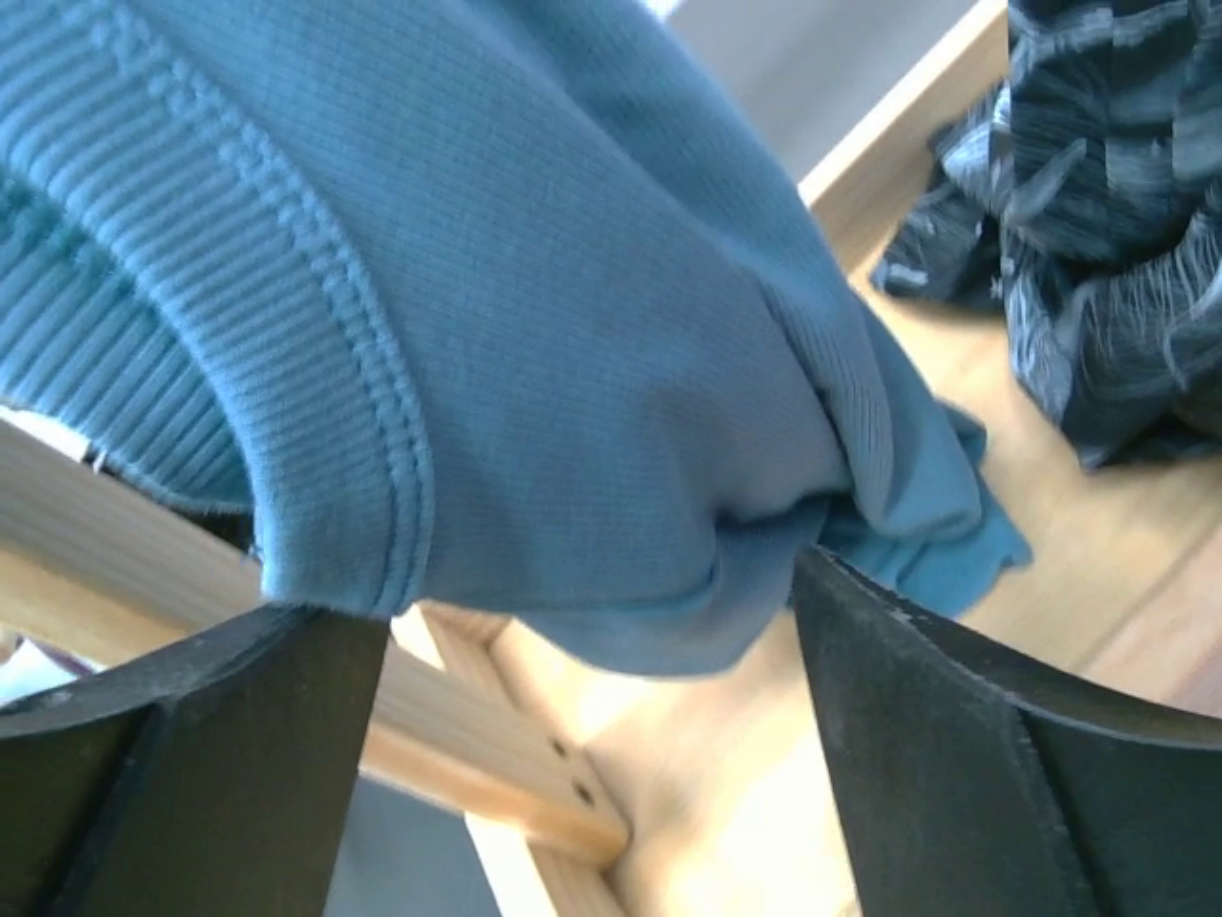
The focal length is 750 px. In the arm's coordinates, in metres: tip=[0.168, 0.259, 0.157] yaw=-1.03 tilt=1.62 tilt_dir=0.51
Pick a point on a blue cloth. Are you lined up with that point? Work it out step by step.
Blue cloth: at (447, 285)
Going straight down, the gripper lands at: (832, 783)
Error right in the picture ≈ 0.022 m (as if seen from straight overhead; perspective puts the point's pixel left of the landing spot)
Error up in the picture ≈ -0.005 m (as if seen from straight overhead; perspective puts the point's pixel above the landing spot)
Picture right, in the arm's axes = (cos(yaw), sin(yaw)) = (cos(-1.03), sin(-1.03)) = (0.515, -0.857)
Picture up, in the arm's axes = (-sin(yaw), cos(yaw)) = (0.857, 0.515)
Move = error right * picture right + error up * picture up = 0.022 * (0.515, -0.857) + (-0.005) * (0.857, 0.515) = (0.007, -0.021) m
Goal = tip + move = (0.168, 0.259) + (0.007, -0.021) = (0.175, 0.238) m
Distance to move = sqrt(0.007^2 + (-0.021)^2) = 0.022 m
Lined up (within 0.02 m)? 0.022 >= 0.02, so no
